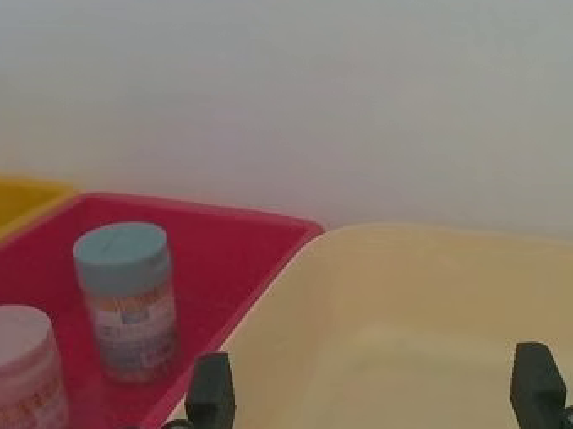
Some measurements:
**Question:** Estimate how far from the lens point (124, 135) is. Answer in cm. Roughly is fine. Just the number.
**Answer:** 50

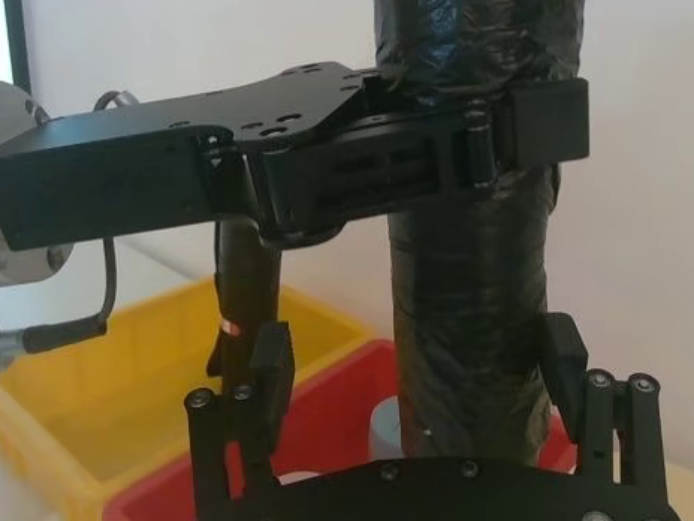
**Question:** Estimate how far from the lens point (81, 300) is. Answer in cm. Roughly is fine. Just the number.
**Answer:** 64

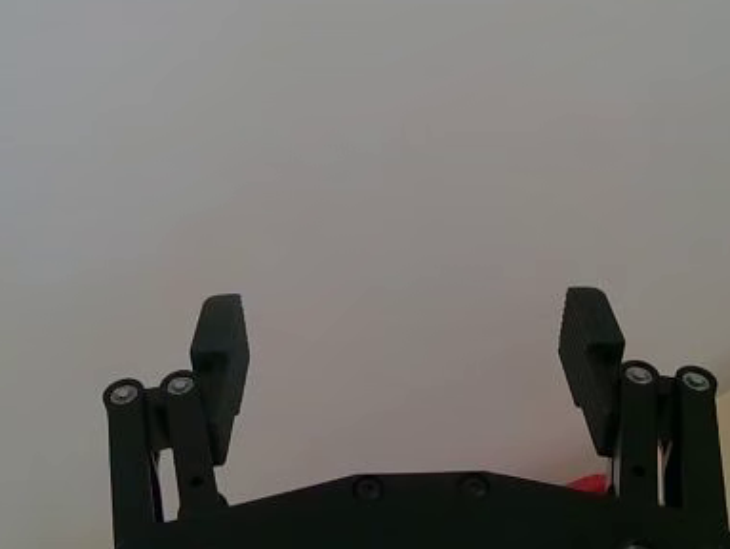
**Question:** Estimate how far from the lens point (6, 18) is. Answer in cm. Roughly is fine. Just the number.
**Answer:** 29

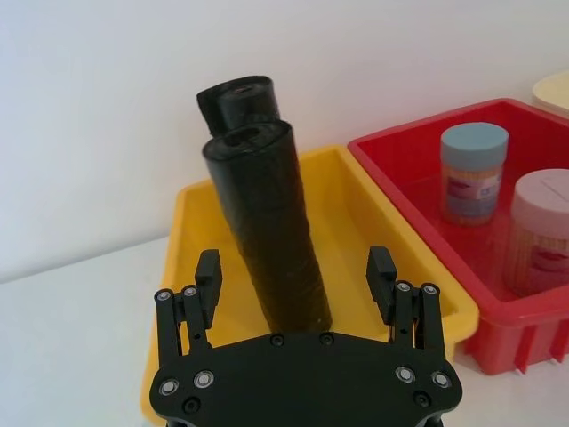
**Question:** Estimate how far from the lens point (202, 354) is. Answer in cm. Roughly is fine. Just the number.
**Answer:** 12

